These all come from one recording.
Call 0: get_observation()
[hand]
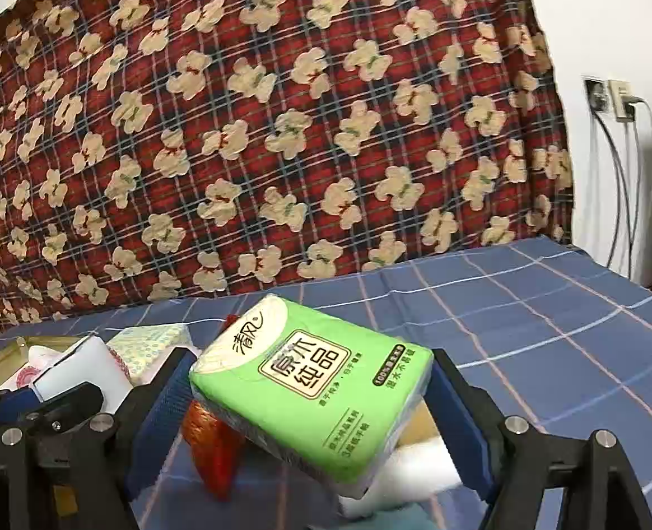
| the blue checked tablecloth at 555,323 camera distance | 29 cm. |
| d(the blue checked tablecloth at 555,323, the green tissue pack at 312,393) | 31 cm. |
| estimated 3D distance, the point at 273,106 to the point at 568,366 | 49 cm. |
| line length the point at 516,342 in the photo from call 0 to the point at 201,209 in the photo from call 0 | 46 cm. |
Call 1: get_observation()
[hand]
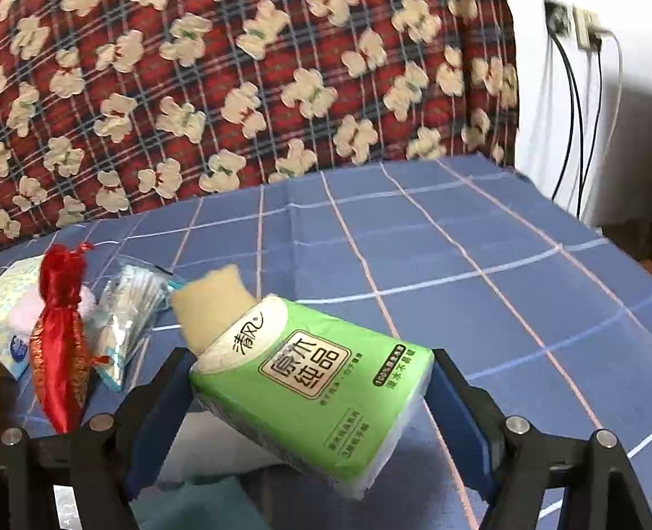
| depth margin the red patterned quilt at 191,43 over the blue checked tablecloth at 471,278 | 11 cm. |
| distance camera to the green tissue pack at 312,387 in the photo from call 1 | 9 cm. |
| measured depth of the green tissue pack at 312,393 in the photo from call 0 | 9 cm. |
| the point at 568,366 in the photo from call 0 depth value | 23 cm. |
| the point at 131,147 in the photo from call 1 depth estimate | 42 cm. |
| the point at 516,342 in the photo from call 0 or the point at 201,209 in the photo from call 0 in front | The point at 516,342 in the photo from call 0. |
